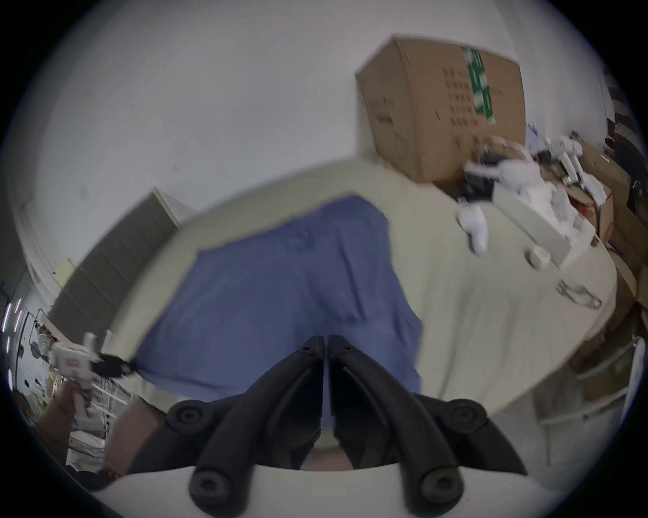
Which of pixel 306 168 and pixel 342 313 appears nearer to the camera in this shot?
pixel 342 313

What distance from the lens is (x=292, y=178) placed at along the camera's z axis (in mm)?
968

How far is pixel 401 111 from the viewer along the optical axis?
1.519 ft

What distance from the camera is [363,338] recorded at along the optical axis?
258mm

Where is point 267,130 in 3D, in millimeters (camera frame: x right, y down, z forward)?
(-318, -729, 899)

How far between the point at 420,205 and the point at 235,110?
108.2 centimetres

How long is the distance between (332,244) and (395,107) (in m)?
0.547

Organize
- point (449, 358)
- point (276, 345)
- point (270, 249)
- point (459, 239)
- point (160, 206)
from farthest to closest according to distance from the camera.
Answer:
point (160, 206), point (270, 249), point (459, 239), point (276, 345), point (449, 358)

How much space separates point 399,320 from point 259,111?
116.6cm

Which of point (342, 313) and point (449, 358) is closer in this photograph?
point (449, 358)

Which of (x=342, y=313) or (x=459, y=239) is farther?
(x=459, y=239)

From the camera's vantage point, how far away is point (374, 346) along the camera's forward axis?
24.4cm

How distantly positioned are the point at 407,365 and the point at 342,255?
0.791 ft

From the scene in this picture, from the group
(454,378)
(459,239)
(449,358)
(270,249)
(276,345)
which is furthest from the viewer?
(270,249)

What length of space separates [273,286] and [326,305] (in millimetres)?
131

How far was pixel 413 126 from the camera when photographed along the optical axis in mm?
441

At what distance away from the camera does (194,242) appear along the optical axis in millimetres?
759

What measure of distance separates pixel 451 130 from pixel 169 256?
128.1cm

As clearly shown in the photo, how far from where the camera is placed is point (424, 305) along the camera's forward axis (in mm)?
268

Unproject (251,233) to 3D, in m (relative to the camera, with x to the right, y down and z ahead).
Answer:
(-0.241, -0.085, 0.602)

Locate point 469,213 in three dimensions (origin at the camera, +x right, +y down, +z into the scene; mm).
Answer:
(324, -102, 338)

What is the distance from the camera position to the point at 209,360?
0.290m

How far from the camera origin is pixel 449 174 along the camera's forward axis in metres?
0.509
